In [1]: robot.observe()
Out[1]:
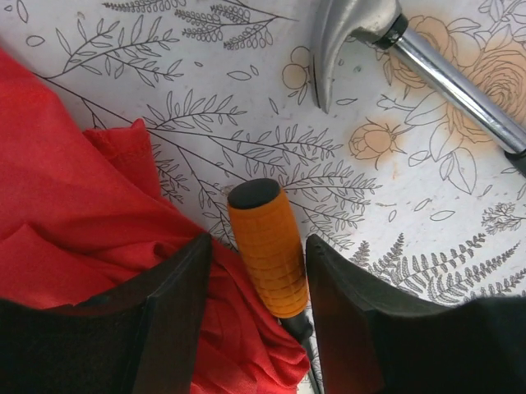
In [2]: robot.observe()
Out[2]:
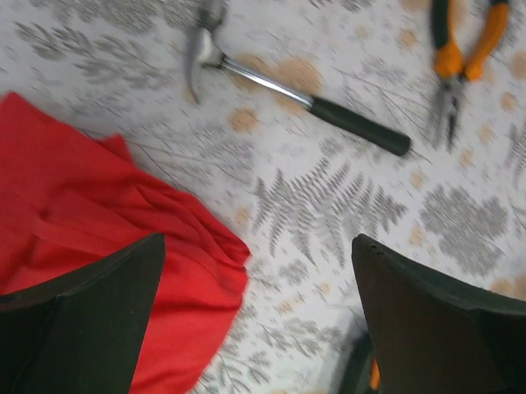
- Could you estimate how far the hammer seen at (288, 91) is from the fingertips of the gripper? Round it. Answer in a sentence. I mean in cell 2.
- The hammer seen at (288, 91) is located 16 cm from the end effector's fingertips.
